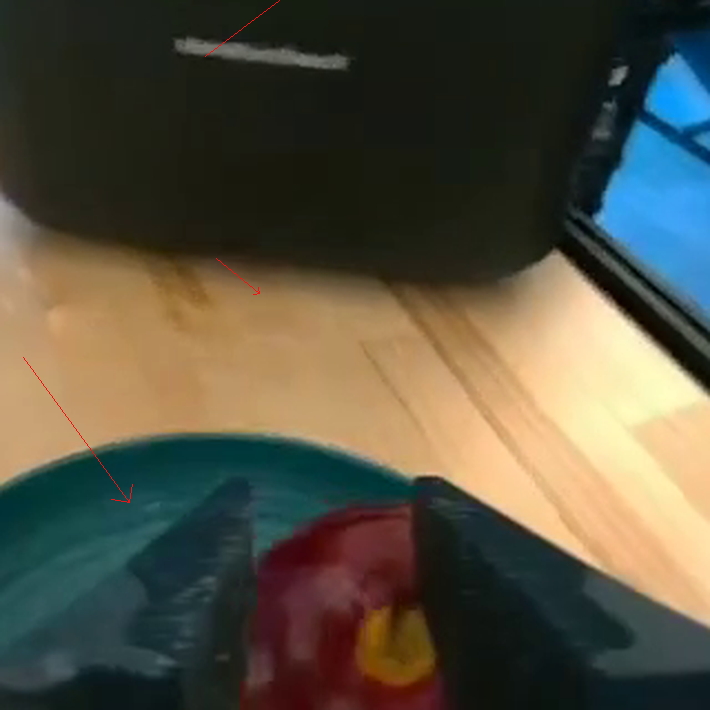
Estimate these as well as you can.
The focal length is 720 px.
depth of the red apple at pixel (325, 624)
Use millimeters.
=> 117 millimetres or so.
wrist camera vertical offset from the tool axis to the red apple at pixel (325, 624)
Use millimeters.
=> Around 22 millimetres down, I think.
